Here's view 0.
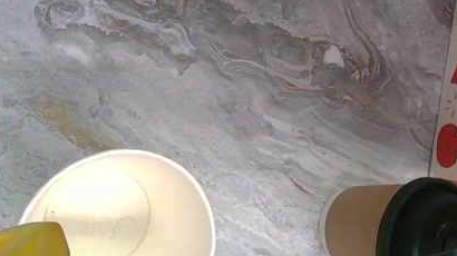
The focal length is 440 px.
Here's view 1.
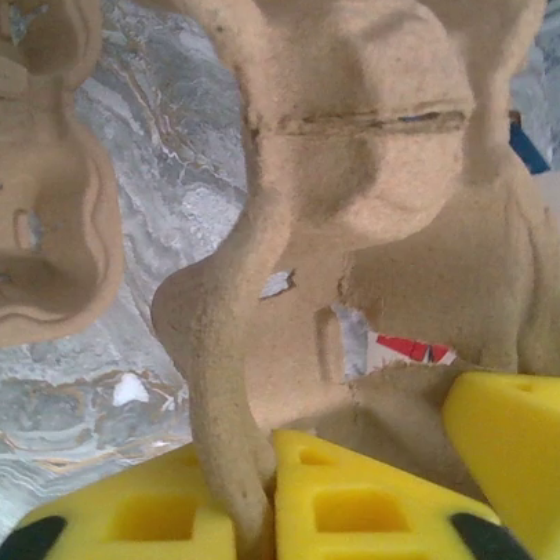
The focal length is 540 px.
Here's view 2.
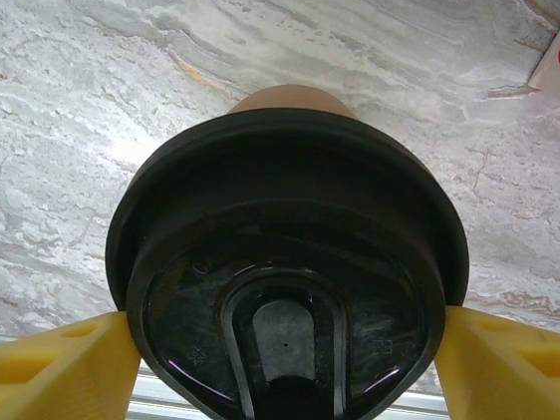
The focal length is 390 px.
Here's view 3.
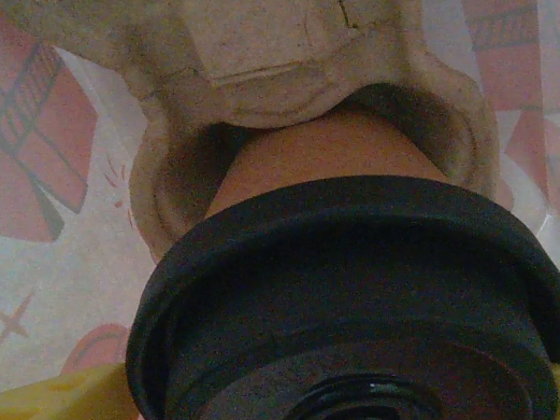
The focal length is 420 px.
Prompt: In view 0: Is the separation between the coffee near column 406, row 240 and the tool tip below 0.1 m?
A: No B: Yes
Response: A

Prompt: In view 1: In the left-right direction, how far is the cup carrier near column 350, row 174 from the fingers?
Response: 0.014 m to the right

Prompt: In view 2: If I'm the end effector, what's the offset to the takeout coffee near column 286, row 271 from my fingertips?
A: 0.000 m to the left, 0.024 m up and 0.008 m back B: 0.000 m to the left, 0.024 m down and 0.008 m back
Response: A

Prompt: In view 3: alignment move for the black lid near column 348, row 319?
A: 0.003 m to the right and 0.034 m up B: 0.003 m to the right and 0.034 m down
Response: A

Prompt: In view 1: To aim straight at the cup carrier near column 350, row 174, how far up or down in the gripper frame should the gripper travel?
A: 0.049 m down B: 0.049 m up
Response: B

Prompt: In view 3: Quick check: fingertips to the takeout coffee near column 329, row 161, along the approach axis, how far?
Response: 0.017 m

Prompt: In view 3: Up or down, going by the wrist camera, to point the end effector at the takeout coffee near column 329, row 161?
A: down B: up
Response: B

